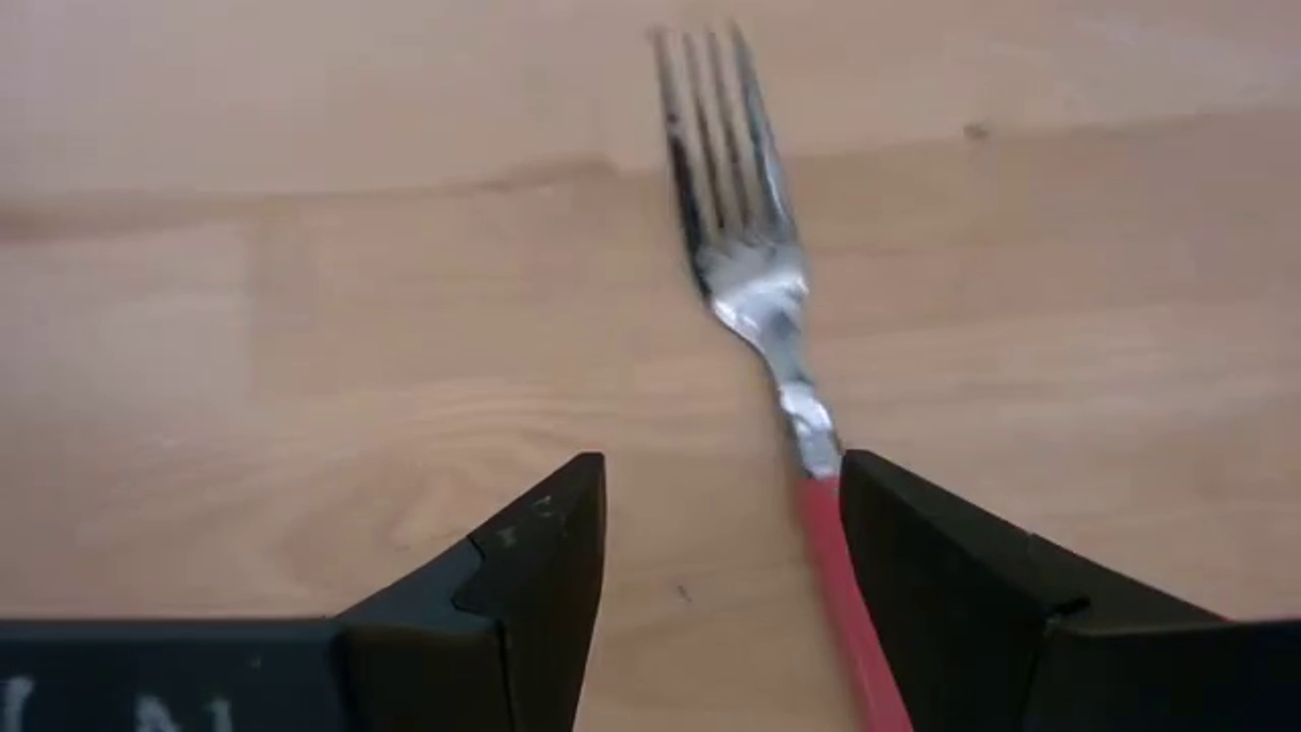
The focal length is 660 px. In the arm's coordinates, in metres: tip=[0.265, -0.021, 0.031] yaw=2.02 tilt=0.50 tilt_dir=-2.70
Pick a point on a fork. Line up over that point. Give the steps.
Fork: at (734, 202)
Going straight down, the gripper lands at: (699, 483)
Offset right in the picture ≈ 0.010 m
Offset up in the picture ≈ 0.069 m
Picture right, in the arm's axes = (cos(yaw), sin(yaw)) = (cos(2.02), sin(2.02)) = (-0.434, 0.901)
Picture up, in the arm's axes = (-sin(yaw), cos(yaw)) = (-0.901, -0.434)
Move = offset right * picture right + offset up * picture up = 0.010 * (-0.434, 0.901) + 0.069 * (-0.901, -0.434) = (-0.067, -0.021) m
Target = tip + move = (0.265, -0.021) + (-0.067, -0.021) = (0.198, -0.042) m
Length of the move = sqrt((-0.067)^2 + (-0.021)^2) = 0.070 m
Lined up to begin with (within 0.02 m)? 0.070 >= 0.02, so no
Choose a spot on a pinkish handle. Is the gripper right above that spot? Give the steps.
Pinkish handle: at (820, 491)
Going straight down, the gripper lands at: (699, 483)
Offset right in the picture ≈ 0.027 m
Offset up in the picture ≈ -0.002 m
Picture right, in the arm's axes = (cos(yaw), sin(yaw)) = (cos(2.02), sin(2.02)) = (-0.434, 0.901)
Picture up, in the arm's axes = (-sin(yaw), cos(yaw)) = (-0.901, -0.434)
Move = offset right * picture right + offset up * picture up = 0.027 * (-0.434, 0.901) + (-0.002) * (-0.901, -0.434) = (-0.010, 0.025) m
Target = tip + move = (0.265, -0.021) + (-0.010, 0.025) = (0.255, 0.004) m
Length of the move = sqrt((-0.010)^2 + 0.025^2) = 0.027 m
Lined up (within 0.02 m)? 0.027 >= 0.02, so no
